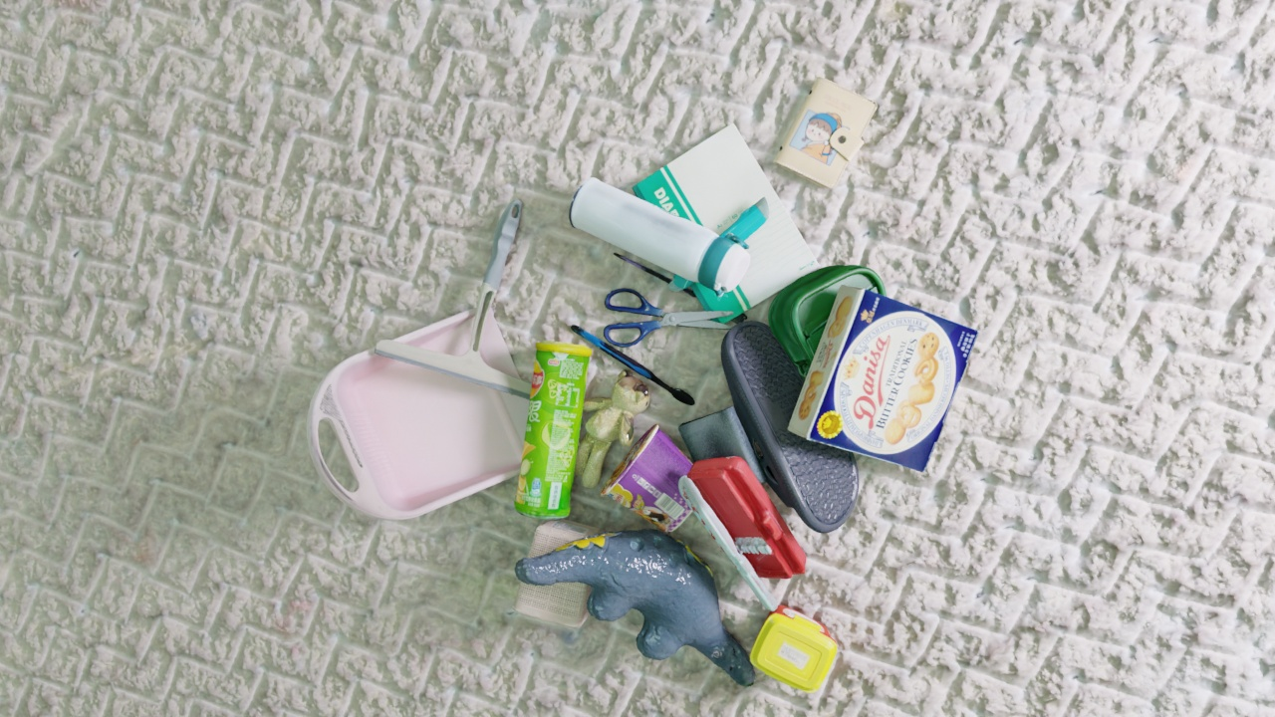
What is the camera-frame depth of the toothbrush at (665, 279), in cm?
115.0
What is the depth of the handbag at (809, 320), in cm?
108.0
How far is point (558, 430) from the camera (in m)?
1.103
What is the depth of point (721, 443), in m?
1.103
